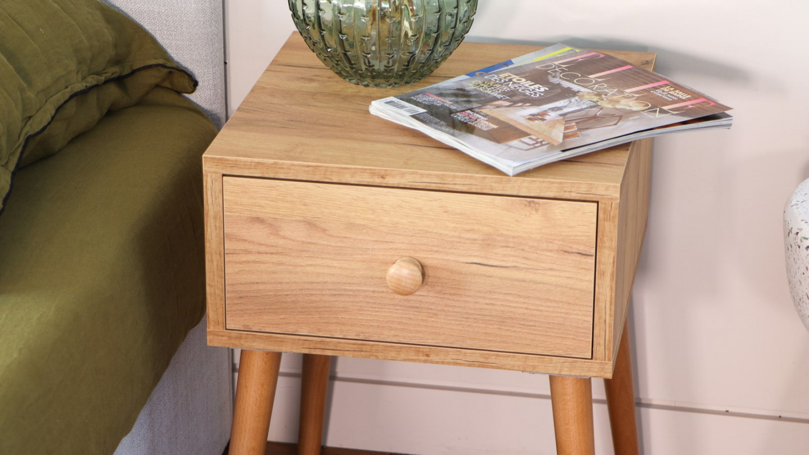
Query: Can you estimate how long the drawer front is?
Result: Approximately 0.34 metres.
Query: What's the physical length of the nightstand top?
Result: Somewhere around 0.38 metres.
Query: From the camera, how far is the drawer front?
Result: Approximately 1.16 metres.
Query: How broad is the tapered wooden leg located at x=254, y=401?
Result: I'd put it at 0.04 metres.
Query: depth from camera for the nightstand top
Result: The depth is 1.18 metres.
